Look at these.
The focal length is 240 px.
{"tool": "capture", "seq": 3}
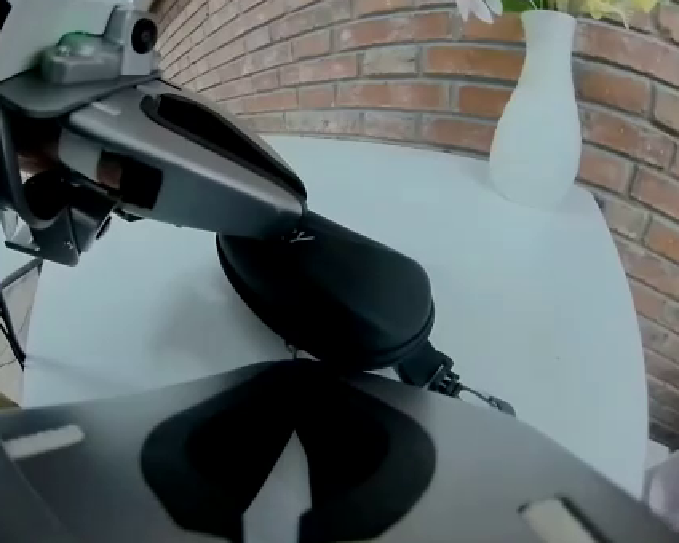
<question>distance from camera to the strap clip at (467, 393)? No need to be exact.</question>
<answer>That's 5 inches.</answer>
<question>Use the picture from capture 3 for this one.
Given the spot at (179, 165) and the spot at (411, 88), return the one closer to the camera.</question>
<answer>I'd say the spot at (179, 165).</answer>
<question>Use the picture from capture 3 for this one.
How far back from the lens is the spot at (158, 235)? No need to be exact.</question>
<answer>The spot at (158, 235) sits about 9 inches away.</answer>
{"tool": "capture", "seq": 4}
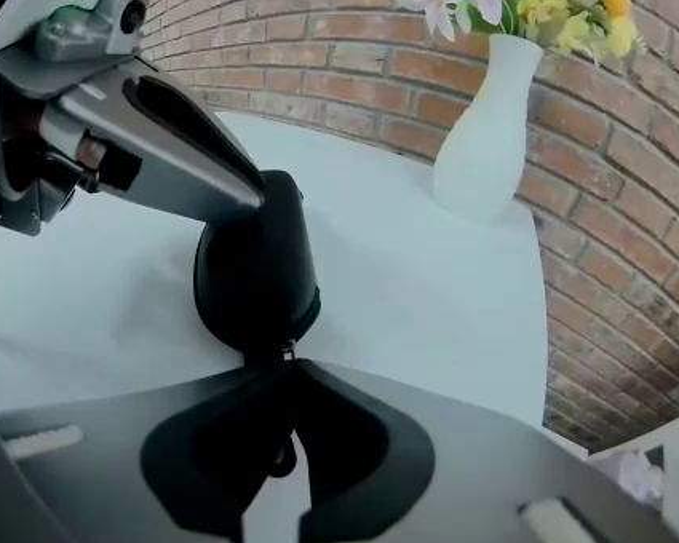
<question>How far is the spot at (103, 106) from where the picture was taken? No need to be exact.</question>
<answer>I'd say 2 inches.</answer>
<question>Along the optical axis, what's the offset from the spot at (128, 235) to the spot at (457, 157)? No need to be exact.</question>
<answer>The spot at (457, 157) is farther by 3 inches.</answer>
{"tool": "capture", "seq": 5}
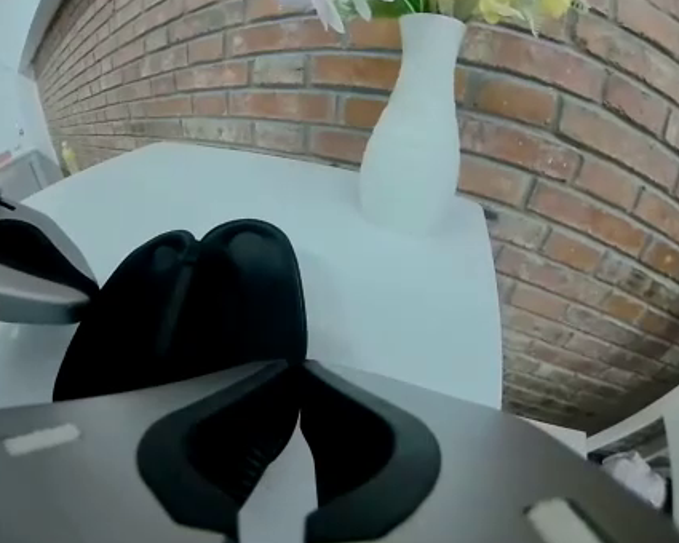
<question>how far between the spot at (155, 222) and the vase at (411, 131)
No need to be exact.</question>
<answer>They're about 12 inches apart.</answer>
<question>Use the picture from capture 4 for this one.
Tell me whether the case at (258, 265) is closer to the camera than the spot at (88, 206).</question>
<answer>Yep.</answer>
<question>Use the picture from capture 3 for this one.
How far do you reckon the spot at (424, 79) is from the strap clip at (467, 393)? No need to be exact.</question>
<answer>Roughly 18 inches.</answer>
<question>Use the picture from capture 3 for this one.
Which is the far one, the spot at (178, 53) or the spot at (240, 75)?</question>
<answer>The spot at (178, 53) is further.</answer>
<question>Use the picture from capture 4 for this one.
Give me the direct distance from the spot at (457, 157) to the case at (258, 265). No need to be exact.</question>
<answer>About 10 inches, straight-line.</answer>
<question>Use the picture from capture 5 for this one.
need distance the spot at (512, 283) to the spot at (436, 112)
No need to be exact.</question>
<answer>That's roughly 14 inches.</answer>
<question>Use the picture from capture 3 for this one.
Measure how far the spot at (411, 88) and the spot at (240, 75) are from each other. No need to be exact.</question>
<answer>Close to 21 inches.</answer>
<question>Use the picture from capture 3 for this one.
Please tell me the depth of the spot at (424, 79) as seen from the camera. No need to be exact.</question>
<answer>Approximately 13 inches.</answer>
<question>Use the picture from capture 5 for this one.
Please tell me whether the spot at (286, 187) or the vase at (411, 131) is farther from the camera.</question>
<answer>The spot at (286, 187).</answer>
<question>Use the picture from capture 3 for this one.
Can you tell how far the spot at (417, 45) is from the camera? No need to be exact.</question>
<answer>12 inches or so.</answer>
